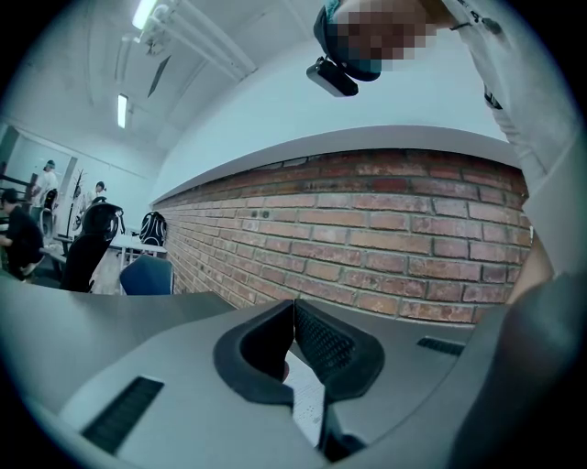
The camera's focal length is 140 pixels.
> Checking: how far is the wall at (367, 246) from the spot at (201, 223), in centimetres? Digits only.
102.8
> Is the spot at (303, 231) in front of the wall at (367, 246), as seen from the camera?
No
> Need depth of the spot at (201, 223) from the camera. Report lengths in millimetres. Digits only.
900
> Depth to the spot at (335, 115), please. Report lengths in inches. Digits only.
14.2
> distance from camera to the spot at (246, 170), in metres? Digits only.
0.746
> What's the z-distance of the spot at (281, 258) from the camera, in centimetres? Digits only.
50.5
